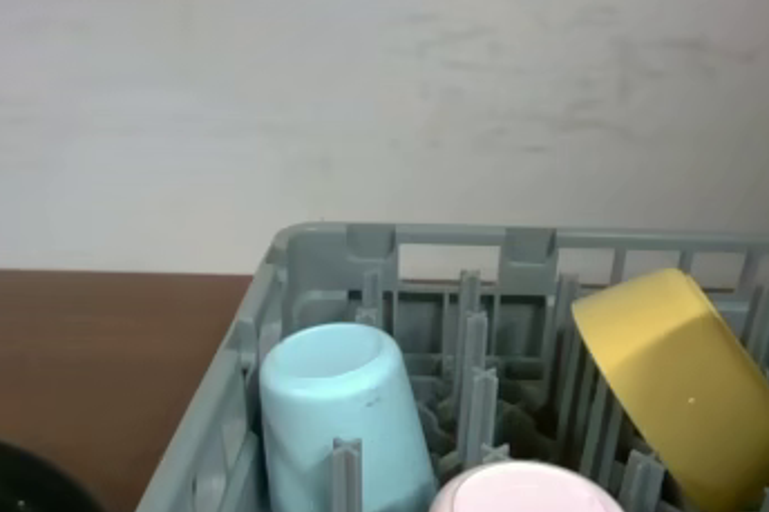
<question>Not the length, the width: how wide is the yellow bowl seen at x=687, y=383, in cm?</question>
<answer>About 4.9 cm.</answer>
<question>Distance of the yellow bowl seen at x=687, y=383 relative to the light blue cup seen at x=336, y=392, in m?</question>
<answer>About 0.134 m, straight-line.</answer>
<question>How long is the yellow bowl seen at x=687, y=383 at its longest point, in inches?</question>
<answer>around 3.9 in</answer>
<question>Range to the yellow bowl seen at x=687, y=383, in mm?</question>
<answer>Roughly 277 mm.</answer>
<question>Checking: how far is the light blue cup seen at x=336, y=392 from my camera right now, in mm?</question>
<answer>It's roughly 268 mm from the lens.</answer>
